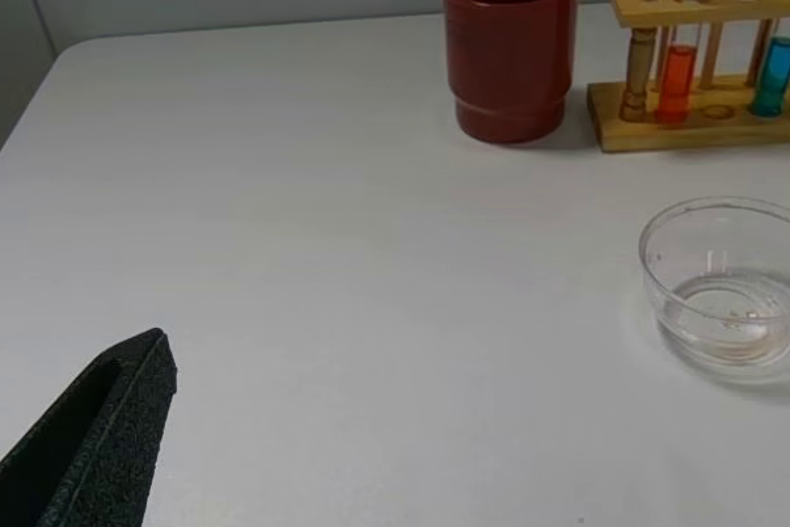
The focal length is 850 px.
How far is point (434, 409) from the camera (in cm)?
37.2
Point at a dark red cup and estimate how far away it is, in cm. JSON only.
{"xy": [515, 87], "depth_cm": 49.4}
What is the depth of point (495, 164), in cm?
50.9
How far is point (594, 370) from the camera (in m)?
0.384
